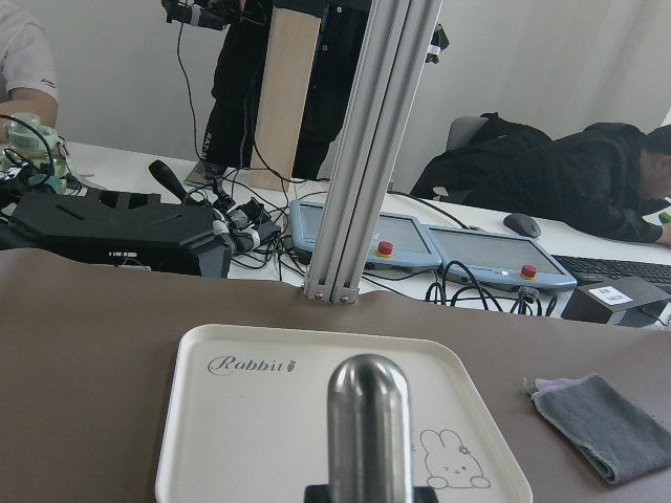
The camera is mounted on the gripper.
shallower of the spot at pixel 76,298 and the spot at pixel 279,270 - the spot at pixel 76,298
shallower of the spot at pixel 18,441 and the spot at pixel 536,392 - the spot at pixel 18,441
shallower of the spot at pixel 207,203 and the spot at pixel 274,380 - the spot at pixel 274,380
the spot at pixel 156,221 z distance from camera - 66.6 cm
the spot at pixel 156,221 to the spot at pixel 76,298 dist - 17.8 cm
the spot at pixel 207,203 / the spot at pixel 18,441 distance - 58.3 cm
